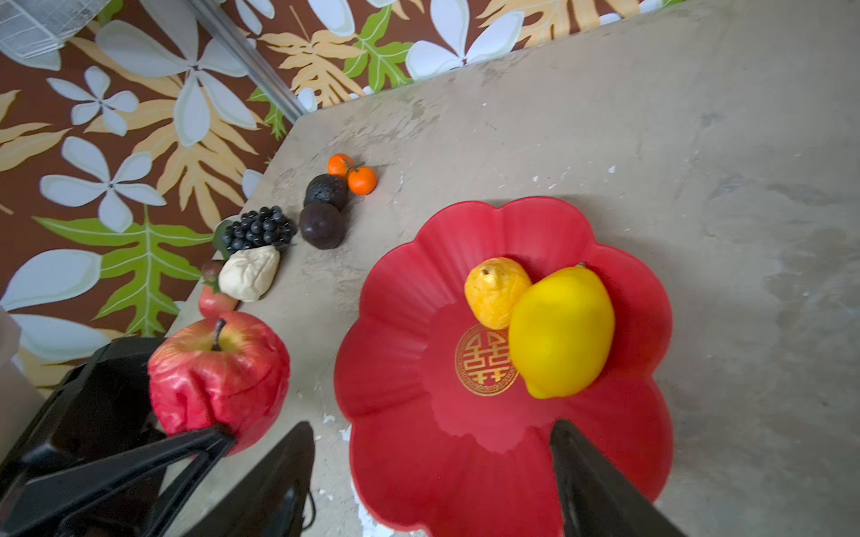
Query: Would lifting the red apple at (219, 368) straight up in the picture leave it on the left side of the image?
Result: yes
Query: If a person looks straight into the lens, is the red apple on their left side relative to the tomato at (363, 176)?
Result: no
Query: In pixel coordinates with the origin at the top-left and y increasing downward, which has the smaller y value: the avocado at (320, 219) or the red apple?
Result: the avocado
Query: Suppose a lens blur is added that grows stronger with distance from the camera. Which of the red apple or the tomato at (363, 176) would be more blurred?
Result: the tomato
Query: Scanning this photo from bottom to top, which of the avocado or the red apple do you reach last?
Result: the avocado
